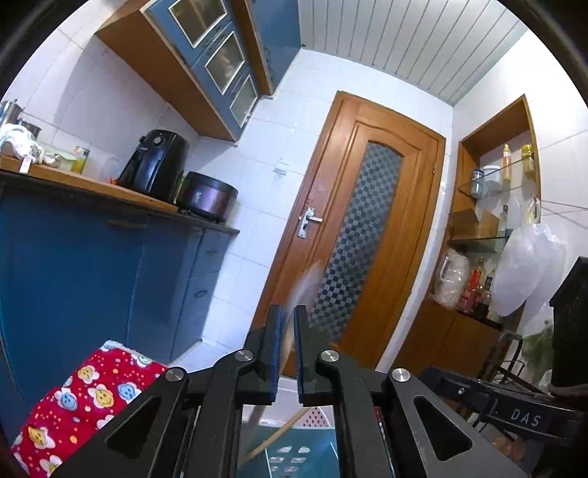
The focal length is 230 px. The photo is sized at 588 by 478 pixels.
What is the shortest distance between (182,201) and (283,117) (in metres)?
0.854

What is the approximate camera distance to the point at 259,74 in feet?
3.499

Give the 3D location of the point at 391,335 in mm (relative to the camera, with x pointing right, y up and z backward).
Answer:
(651, -527, -1278)

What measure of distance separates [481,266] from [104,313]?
1459 millimetres

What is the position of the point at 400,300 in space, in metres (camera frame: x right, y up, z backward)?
(0.685, -0.300, -1.276)

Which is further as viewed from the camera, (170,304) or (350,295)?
(350,295)

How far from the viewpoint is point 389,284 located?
128.1 cm

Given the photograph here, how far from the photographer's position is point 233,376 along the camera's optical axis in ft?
0.226

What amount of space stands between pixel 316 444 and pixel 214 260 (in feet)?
3.736

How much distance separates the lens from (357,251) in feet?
4.229

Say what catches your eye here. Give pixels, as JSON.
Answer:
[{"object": "white spoon", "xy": [307, 283]}]

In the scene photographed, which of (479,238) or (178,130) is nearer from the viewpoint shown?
(479,238)

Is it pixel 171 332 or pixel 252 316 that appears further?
pixel 252 316

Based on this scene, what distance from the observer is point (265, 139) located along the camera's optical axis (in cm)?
132.1

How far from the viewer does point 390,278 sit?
128.1 centimetres

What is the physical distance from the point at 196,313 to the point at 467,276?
1479mm

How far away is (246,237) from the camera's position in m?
1.341

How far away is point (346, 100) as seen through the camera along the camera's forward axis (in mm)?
1266
